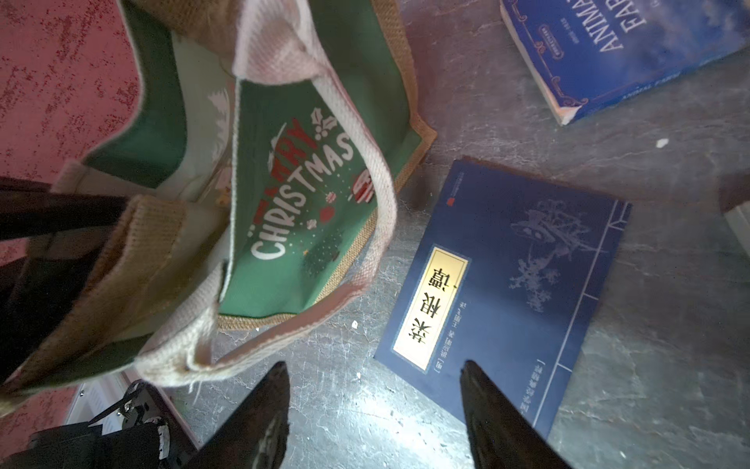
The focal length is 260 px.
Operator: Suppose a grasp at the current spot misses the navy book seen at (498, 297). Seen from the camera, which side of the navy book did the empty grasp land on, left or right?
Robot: left
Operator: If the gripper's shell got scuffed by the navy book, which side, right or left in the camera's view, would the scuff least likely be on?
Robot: left
